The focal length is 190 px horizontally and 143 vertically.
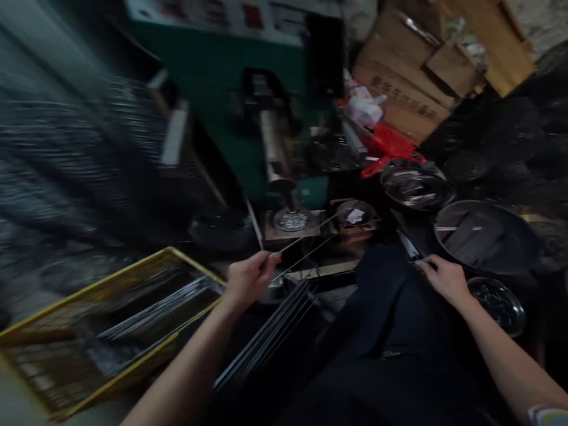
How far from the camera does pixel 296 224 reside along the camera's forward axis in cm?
94.3

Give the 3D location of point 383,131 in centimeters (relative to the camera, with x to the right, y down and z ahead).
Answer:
(44.7, -51.7, 77.9)

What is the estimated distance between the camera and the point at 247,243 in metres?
1.13

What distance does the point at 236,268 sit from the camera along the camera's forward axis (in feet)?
1.19

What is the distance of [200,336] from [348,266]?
28.14 inches

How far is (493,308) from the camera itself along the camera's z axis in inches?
15.99

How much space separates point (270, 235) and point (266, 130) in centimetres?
70.2

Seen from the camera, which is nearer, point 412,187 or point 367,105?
point 367,105

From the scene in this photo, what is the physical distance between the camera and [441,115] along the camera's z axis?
747mm

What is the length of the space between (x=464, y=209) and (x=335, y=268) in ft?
2.40

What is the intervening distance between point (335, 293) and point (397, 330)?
1.980 ft

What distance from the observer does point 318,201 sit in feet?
3.12

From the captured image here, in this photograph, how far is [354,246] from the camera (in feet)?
3.27

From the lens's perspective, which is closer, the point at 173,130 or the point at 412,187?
the point at 173,130

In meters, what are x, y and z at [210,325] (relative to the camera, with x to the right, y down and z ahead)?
(-0.098, 0.217, 0.336)

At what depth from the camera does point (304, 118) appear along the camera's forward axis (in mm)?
538

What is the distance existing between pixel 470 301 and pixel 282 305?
418mm

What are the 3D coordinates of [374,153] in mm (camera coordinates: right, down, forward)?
(410, -379, 804)

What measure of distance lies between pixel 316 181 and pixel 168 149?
20.06 inches

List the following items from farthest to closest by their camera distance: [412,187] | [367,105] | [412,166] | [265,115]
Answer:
[412,166] → [412,187] → [367,105] → [265,115]

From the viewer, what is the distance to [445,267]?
0.925ft

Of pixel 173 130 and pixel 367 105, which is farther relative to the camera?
pixel 367 105

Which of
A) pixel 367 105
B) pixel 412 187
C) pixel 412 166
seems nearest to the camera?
pixel 367 105
